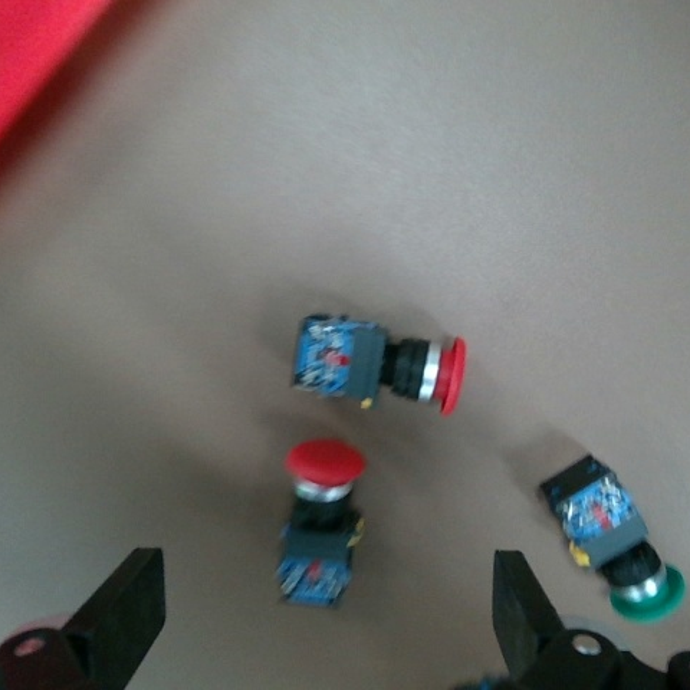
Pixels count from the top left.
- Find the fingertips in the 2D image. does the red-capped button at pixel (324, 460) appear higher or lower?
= higher
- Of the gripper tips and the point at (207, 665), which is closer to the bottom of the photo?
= the point at (207, 665)
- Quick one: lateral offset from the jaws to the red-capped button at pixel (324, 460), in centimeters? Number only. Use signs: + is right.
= -1.0
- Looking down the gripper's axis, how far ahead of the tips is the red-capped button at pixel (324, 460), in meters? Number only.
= 0.111
